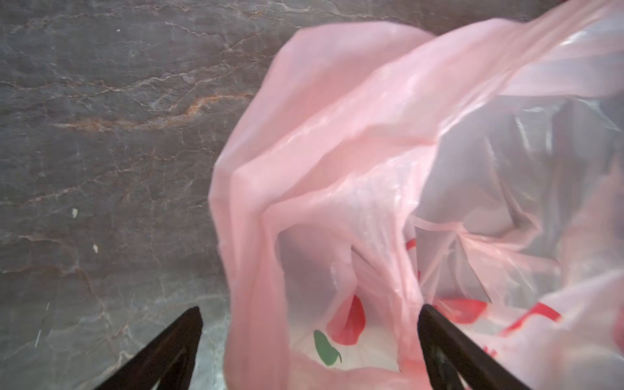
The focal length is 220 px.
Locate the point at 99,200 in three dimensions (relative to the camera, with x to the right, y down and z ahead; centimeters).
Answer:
(-15.9, 0.5, 16.6)

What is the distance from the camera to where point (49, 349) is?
14.4 centimetres

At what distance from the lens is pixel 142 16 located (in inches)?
7.87

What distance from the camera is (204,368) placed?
16.0cm

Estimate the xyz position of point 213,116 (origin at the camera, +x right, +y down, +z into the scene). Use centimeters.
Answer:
(-8.6, -6.5, 19.7)

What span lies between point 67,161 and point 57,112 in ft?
0.129

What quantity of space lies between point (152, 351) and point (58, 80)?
0.228 metres

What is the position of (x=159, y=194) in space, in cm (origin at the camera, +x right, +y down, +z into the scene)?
(-12.1, 0.1, 17.5)

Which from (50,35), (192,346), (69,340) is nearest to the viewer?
(192,346)

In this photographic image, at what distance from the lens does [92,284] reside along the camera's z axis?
155mm

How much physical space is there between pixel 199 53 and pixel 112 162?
117 millimetres

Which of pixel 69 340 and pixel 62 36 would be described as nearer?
pixel 69 340

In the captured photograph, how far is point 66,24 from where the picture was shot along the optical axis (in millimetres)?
184

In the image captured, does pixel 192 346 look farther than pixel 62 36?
No

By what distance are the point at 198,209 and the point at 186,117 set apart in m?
0.077

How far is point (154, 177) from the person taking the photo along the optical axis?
0.177 m

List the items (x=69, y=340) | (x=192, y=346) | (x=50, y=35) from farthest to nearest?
1. (x=50, y=35)
2. (x=69, y=340)
3. (x=192, y=346)

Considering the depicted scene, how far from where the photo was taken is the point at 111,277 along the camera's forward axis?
0.519 ft

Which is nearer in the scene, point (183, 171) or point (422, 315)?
point (422, 315)

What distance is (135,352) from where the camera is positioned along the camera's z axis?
15.3 centimetres

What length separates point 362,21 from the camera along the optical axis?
0.255 metres

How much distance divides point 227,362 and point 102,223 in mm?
135

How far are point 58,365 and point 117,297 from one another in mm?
47
